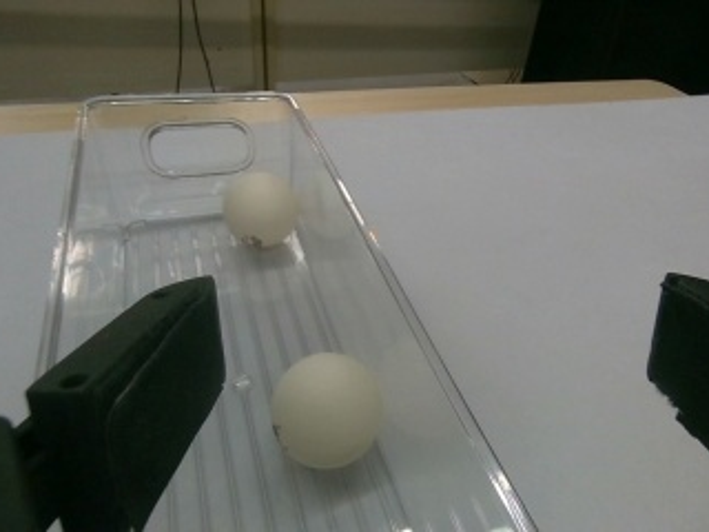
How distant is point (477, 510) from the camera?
0.177 m

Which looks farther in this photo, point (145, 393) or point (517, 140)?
point (517, 140)

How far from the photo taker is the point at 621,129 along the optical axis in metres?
0.448

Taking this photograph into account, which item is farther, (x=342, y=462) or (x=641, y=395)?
(x=641, y=395)

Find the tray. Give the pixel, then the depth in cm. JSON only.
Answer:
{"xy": [118, 267], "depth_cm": 25.6}

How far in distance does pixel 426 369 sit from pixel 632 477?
0.096m

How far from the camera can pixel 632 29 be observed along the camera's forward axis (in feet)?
3.688

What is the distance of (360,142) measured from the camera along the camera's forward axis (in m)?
0.377

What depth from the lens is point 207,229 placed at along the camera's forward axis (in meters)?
0.284

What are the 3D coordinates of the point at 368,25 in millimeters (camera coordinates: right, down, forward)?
(46, -744, 1484)

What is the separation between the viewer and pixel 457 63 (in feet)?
5.467

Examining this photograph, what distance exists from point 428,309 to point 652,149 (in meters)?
0.318

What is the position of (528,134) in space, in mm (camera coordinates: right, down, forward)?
(155, -117, 418)

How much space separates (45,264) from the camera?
25.7cm

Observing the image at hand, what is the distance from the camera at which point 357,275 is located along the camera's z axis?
0.879ft

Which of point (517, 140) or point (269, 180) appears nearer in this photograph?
point (269, 180)

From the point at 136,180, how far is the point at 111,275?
0.056 m

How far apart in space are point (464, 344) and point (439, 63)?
160.7 centimetres
